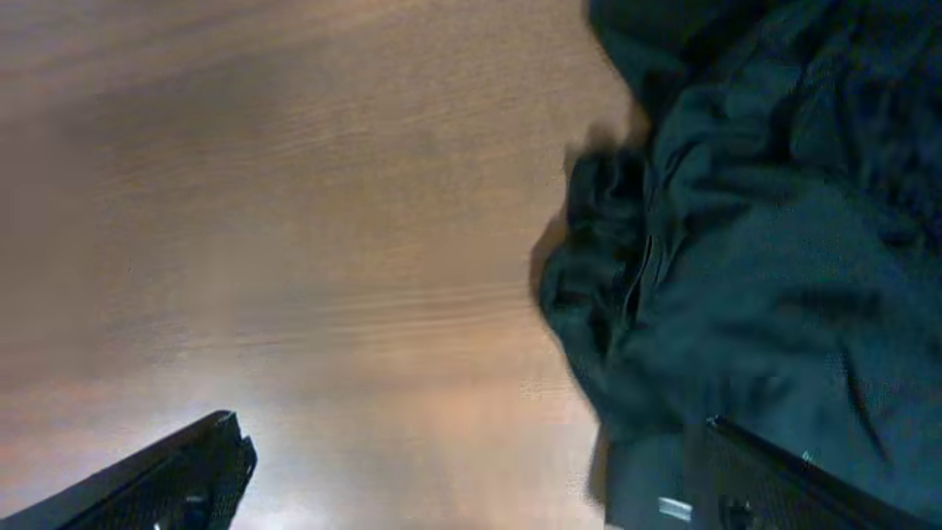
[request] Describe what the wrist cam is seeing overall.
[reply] The camera looks down at a brown wood-grain surface with a crumpled dark fabric item, probably a garment, on the right side. Two dark gripper fingers show at the bottom left and bottom right corners. The left part of the surface is bare, with soft reflections on it.
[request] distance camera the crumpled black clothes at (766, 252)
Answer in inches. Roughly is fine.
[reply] ~13 in
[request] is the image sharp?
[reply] No, it's soft and somewhat blurry.
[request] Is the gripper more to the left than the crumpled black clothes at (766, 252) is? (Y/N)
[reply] Y
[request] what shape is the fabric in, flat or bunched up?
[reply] It's an irregular, crumpled shape with folds and a bunched-up left edge.
